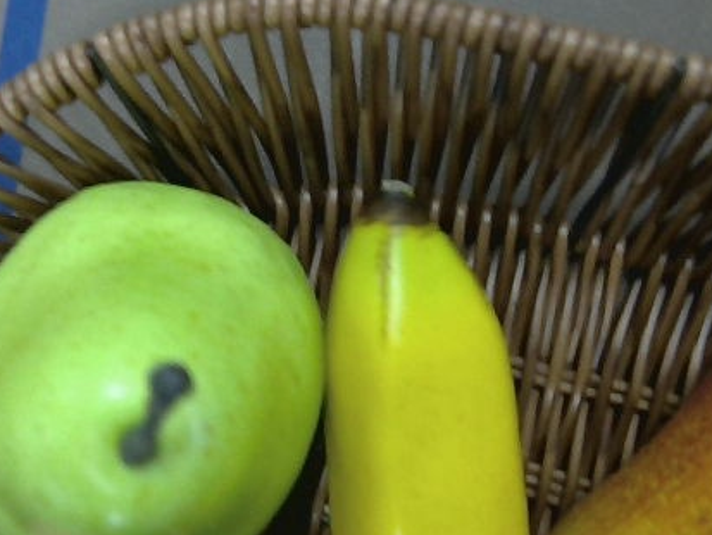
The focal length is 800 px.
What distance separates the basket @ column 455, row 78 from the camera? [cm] Approximately 15.5cm.
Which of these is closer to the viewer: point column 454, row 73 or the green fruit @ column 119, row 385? The green fruit @ column 119, row 385 is closest.
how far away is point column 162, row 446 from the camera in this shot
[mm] It's about 124mm away.
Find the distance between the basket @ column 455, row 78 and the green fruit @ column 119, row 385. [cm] Somewhere around 8.5cm.
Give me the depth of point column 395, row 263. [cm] About 14.4cm from the camera.
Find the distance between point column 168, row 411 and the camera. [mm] I'd say 124mm.
